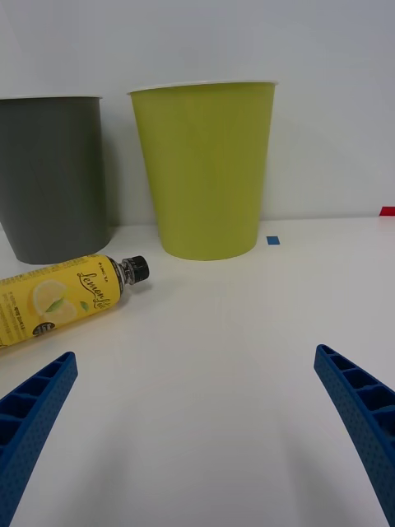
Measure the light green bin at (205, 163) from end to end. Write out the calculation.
True span ≈ 22.8 cm
Endpoints: (202, 83), (209, 259)
Span in the image = √((209 − 202)² + (259 − 83)²) = 176 px
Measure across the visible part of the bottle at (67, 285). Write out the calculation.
True span ≈ 6.0 cm
Endpoints: (61, 263), (77, 319)
Span in the image = √((77 − 61)² + (319 − 263)²) = 58 px
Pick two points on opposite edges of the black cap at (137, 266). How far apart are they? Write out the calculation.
True span ≈ 2.9 cm
Endpoints: (132, 257), (144, 279)
Span in the image = √((144 − 132)² + (279 − 257)²) = 25 px
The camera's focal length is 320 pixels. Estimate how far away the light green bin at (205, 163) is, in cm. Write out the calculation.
Distance = focal length × true span ÷ span in the image = 320 × 22.8 ÷ 176 = 41.5 cm
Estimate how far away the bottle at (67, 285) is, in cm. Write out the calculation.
Distance = focal length × true span ÷ span in the image = 320 × 6.0 ÷ 58 = 33.1 cm
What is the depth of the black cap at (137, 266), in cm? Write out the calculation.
Distance = focal length × true span ÷ span in the image = 320 × 2.9 ÷ 25 = 37.1 cm
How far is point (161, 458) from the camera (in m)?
0.208
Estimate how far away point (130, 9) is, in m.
0.484
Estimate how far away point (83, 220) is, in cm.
50.1
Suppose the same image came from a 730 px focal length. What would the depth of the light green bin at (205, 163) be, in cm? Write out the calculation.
Distance = focal length × true span ÷ span in the image = 730 × 22.8 ÷ 176 = 94.6 cm
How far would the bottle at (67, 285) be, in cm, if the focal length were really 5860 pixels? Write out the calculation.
Distance = focal length × true span ÷ span in the image = 5860 × 6.0 ÷ 58 = 606.2 cm
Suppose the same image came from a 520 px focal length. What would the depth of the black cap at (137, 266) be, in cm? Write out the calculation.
Distance = focal length × true span ÷ span in the image = 520 × 2.9 ÷ 25 = 60.3 cm
